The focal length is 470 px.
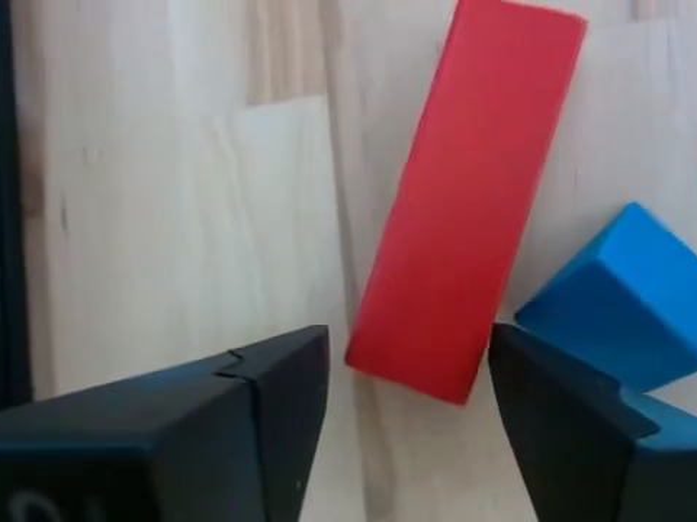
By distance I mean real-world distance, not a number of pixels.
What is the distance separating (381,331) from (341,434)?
0.114 feet

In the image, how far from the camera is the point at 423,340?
100mm

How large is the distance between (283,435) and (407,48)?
99 mm

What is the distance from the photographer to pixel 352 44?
12.5 centimetres

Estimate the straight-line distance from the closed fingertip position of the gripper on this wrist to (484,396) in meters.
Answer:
0.023

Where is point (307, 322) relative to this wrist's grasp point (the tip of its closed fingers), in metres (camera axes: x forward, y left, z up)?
(0.014, 0.025, 0.004)

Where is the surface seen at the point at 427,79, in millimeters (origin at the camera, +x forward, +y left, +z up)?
(120, -20, 47)

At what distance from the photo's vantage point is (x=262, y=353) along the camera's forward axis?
0.088 m

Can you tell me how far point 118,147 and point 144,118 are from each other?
11 mm

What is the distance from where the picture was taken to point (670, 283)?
0.093 m

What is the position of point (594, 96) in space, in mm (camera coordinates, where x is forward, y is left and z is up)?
(112, -60, 40)

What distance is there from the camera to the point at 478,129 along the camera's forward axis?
3.89 inches

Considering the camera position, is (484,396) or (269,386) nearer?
(269,386)

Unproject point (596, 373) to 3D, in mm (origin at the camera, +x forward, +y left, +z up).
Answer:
(76, -41, -19)

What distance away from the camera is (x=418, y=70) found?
121 millimetres

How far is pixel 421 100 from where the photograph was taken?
0.394ft

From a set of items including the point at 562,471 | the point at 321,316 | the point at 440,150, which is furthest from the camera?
the point at 321,316

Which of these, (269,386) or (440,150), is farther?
(440,150)

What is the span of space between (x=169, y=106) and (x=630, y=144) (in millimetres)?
121

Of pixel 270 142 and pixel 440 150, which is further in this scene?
pixel 270 142

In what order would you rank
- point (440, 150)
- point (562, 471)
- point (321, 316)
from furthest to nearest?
1. point (321, 316)
2. point (440, 150)
3. point (562, 471)

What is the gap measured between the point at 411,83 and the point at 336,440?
0.307ft

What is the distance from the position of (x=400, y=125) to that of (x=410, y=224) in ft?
0.108

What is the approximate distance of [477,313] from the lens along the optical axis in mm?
99

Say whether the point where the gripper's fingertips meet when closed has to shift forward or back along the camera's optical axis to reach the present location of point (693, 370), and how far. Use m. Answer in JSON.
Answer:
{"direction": "back", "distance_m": 0.019}

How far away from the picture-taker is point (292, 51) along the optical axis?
0.419 ft

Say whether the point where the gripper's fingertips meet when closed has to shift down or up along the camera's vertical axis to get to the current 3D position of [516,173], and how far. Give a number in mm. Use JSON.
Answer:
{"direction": "up", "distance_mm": 39}
